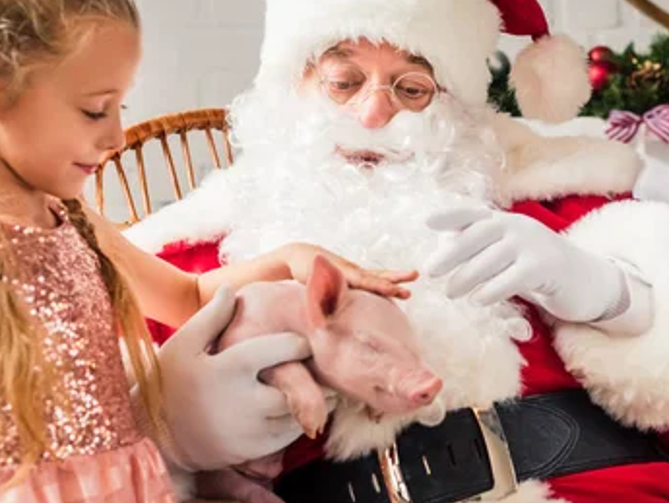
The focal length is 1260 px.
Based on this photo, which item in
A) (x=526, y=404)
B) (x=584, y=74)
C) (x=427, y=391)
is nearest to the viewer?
(x=427, y=391)

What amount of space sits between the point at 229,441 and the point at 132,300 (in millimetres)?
168

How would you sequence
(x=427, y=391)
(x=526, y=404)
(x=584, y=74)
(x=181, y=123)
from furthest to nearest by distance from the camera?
(x=181, y=123) > (x=584, y=74) > (x=526, y=404) > (x=427, y=391)

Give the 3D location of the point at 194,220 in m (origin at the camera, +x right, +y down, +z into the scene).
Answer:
(-0.17, -0.04, 1.52)

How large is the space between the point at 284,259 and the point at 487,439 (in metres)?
0.28

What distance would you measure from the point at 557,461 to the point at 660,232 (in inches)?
11.6

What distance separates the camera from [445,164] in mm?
1455

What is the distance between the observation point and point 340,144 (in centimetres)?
145

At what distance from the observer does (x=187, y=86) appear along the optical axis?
7.83 feet

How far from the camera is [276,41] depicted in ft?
5.12

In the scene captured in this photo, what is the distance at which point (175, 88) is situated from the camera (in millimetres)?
2386

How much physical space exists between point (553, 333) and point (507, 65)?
68cm

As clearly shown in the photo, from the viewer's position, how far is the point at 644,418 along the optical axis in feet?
4.50

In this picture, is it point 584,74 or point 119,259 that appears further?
point 584,74

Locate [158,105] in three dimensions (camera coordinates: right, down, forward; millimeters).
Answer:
(-329, -273, 2386)

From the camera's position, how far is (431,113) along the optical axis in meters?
1.46

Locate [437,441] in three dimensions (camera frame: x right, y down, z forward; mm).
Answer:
(103, 191, 1267)

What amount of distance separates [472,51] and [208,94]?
946 millimetres

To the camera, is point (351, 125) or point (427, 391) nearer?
point (427, 391)

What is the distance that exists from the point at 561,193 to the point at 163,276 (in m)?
0.49

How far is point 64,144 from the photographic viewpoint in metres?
1.08

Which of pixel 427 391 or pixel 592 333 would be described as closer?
pixel 427 391

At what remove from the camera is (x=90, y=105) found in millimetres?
1075
